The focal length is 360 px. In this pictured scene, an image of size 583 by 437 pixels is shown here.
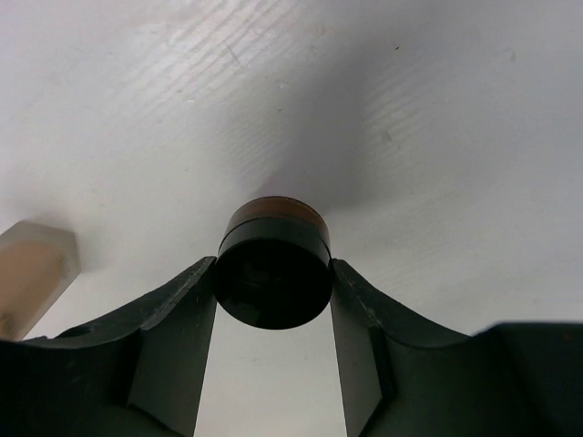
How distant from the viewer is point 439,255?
183 millimetres

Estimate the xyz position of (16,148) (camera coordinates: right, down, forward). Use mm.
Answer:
(-130, -36, 168)

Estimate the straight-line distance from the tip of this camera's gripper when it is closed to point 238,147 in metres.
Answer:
0.06

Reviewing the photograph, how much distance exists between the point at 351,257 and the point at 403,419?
12.6 centimetres

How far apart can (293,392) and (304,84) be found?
0.700ft

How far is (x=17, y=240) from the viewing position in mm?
178

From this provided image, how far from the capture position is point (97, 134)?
0.527 feet

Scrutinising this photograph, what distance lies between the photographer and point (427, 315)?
0.21 m

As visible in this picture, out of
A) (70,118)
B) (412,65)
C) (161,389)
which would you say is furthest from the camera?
(70,118)

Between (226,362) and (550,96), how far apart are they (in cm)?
23.2

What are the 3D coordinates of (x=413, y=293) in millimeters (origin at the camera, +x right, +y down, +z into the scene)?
(70, 39, 198)

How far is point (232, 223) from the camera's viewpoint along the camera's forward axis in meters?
0.15

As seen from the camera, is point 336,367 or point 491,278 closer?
point 491,278

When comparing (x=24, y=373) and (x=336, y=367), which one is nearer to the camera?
(x=24, y=373)

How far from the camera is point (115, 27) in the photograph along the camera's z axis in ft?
0.45

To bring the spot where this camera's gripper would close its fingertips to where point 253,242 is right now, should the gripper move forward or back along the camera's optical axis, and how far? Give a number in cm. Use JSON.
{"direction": "back", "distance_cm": 1.9}

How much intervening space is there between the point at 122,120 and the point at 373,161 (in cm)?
11.2

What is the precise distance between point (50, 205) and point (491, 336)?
208 millimetres

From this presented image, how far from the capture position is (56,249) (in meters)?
0.18

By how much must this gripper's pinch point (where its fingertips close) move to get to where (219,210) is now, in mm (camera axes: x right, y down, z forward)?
(-29, -24, 29)

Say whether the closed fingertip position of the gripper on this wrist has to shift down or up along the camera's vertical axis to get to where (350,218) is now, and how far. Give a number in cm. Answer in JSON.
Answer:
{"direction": "up", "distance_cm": 2.0}

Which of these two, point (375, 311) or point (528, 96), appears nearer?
point (375, 311)

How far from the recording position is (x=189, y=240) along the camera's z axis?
19.0 centimetres

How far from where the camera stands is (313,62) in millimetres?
138

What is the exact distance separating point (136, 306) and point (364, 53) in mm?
118

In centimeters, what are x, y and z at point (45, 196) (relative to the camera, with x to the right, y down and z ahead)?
(-12.5, -1.5, 18.2)

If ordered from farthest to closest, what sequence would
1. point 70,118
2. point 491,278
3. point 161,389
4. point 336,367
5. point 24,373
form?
1. point 336,367
2. point 491,278
3. point 70,118
4. point 161,389
5. point 24,373
